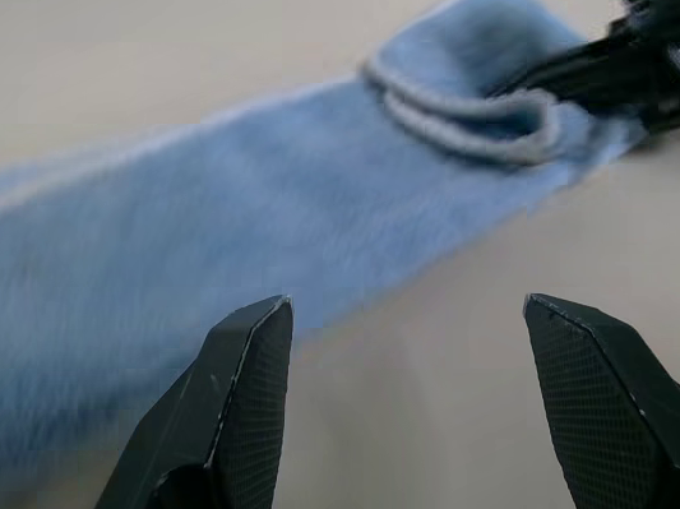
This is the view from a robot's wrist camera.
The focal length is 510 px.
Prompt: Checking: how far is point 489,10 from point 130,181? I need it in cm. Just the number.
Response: 19.9

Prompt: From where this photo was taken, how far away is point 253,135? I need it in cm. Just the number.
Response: 20.0

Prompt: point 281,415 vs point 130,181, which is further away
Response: point 130,181

